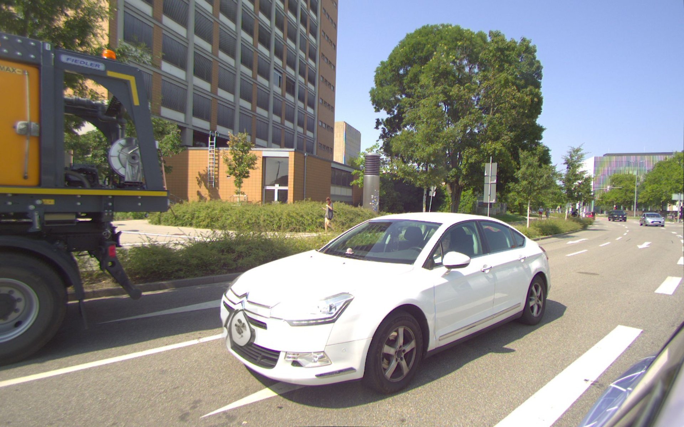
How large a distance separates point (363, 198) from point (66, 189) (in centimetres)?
1737

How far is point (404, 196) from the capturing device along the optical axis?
4305cm

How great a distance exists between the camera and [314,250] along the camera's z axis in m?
4.01

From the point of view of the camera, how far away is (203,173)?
26.9 metres

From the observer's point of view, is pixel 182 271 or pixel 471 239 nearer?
pixel 471 239

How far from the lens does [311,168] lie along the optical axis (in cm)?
2760

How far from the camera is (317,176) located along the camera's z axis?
28.5 m

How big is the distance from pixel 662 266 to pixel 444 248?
31.7 feet

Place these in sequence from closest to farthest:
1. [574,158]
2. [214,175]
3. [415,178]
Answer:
[415,178]
[214,175]
[574,158]

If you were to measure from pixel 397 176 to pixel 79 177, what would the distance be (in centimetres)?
1065

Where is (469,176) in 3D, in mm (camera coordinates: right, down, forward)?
(11883, -2869, 31829)

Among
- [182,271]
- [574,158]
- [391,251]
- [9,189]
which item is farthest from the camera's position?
[574,158]

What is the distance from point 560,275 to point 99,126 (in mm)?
9722

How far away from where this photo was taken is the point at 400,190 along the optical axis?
148 feet

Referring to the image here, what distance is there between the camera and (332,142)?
63.7 meters

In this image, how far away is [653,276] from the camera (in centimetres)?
819

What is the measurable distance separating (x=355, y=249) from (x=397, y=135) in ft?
32.7

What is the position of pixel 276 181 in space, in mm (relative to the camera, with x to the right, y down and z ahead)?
(-4860, -2159, 28092)

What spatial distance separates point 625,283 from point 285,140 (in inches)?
1737

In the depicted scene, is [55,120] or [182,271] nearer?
[55,120]

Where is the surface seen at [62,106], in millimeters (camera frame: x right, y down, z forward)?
(-4136, -1489, 5329)

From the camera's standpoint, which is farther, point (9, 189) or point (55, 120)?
point (55, 120)

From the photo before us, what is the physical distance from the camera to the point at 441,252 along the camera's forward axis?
4154 millimetres
